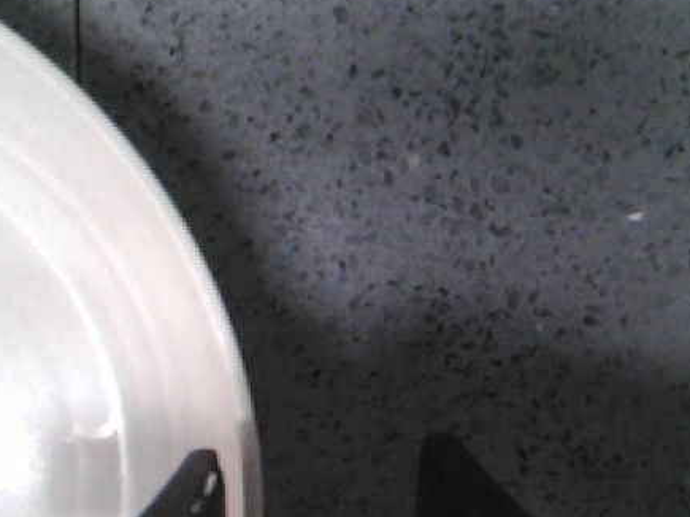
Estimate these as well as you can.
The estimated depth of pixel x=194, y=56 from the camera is 15.9 centimetres.
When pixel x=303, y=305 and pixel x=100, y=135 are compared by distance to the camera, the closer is pixel x=100, y=135.
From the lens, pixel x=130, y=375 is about 15.1 centimetres away.
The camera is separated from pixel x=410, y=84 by 15.9 centimetres.
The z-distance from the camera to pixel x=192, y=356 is 13.7 centimetres.
